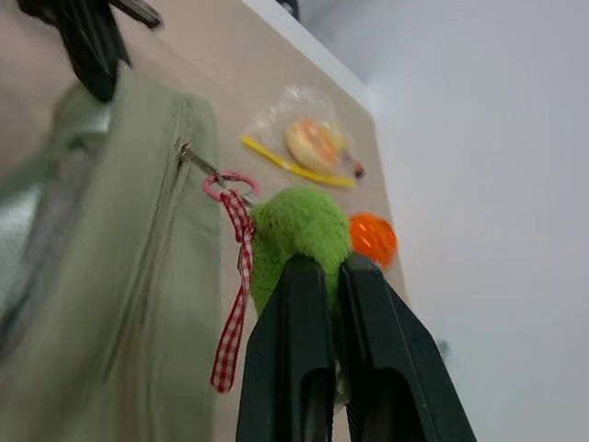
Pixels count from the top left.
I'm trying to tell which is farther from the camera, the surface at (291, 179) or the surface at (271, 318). surface at (291, 179)
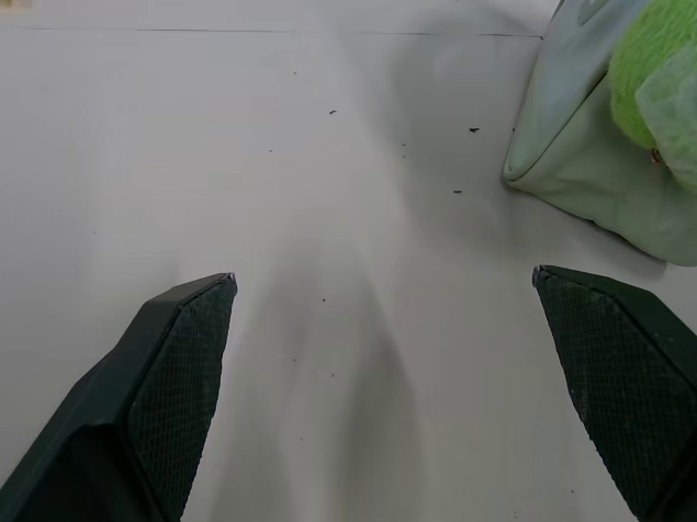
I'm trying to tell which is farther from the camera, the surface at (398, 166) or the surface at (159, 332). surface at (398, 166)
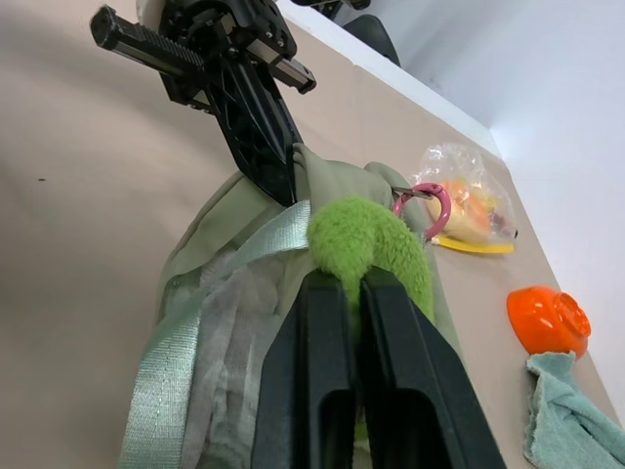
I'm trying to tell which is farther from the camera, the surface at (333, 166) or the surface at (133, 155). surface at (133, 155)
